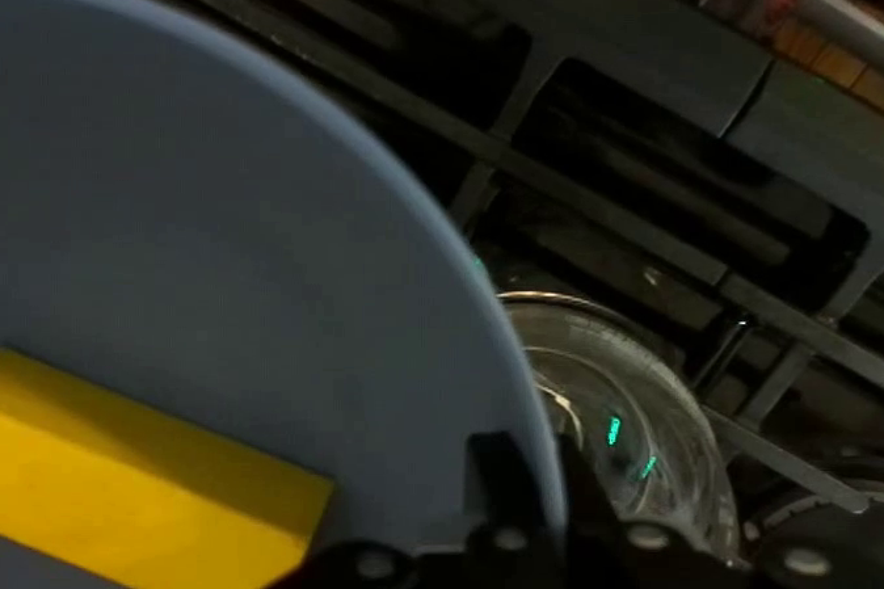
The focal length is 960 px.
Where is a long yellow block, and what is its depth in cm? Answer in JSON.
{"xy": [114, 483], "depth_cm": 21.0}
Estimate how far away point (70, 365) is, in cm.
22.8
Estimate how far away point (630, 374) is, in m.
0.34
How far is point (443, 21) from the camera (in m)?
0.39
